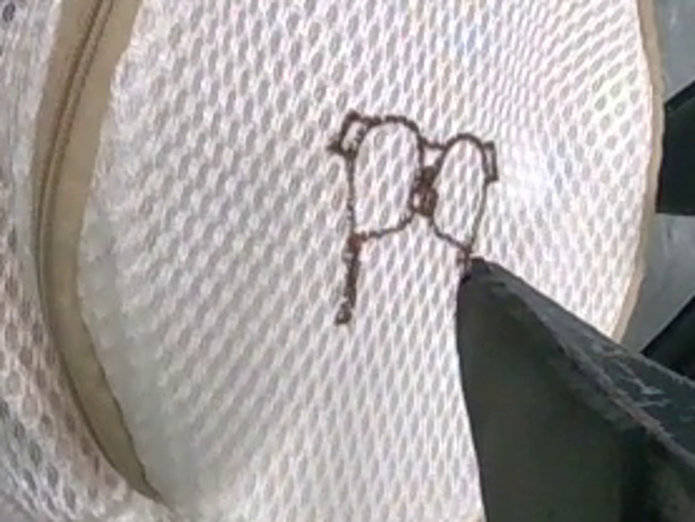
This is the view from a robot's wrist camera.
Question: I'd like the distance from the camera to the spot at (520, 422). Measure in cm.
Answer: 11.7 centimetres

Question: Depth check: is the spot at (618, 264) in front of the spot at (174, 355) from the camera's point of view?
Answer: no

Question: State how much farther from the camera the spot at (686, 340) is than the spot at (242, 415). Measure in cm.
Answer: 29.4 centimetres

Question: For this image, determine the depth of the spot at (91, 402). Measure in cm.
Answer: 16.7 centimetres

